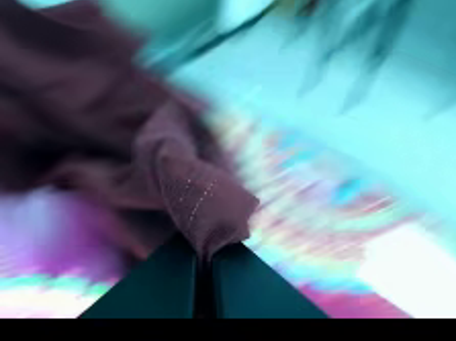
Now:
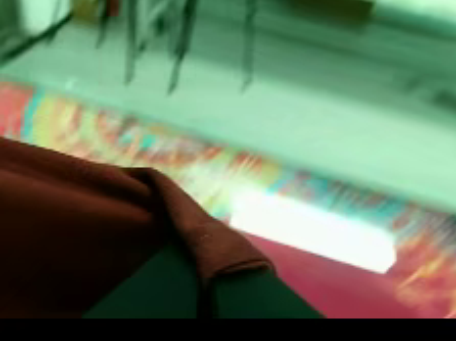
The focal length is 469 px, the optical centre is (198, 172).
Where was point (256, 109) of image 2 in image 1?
[436, 148]
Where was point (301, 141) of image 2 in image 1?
out of view
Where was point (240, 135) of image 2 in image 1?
[411, 176]
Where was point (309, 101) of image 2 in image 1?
out of view
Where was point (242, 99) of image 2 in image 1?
[420, 134]
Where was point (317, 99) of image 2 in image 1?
out of view
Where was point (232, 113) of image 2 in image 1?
[405, 149]
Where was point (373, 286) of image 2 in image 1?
out of view
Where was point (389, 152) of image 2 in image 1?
out of view
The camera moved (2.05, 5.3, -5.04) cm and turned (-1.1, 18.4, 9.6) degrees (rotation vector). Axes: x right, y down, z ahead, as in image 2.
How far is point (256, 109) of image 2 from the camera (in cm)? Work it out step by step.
Same point in image 1: (436, 148)
Lens distortion: small
With the camera's turn undone = (436, 148) rotated by (1.1, -18.4, -9.6) degrees = (262, 118)
Parallax in y = 118 − 109 = 9 px, too small to triangulate
Depth ≈ 226.4 cm
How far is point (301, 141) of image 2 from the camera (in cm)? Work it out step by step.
Same point in image 1: out of view, so can't triangulate
Depth ≈ 210.6 cm
